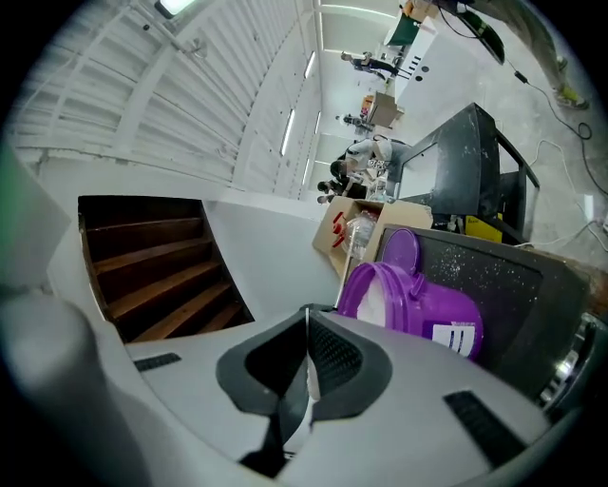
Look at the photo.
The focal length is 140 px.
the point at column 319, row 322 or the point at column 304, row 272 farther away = point at column 304, row 272
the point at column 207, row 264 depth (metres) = 1.34
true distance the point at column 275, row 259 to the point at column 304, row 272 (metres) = 0.35
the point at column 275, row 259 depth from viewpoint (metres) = 1.52
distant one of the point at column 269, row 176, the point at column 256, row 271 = point at column 269, row 176
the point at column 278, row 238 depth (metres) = 1.50
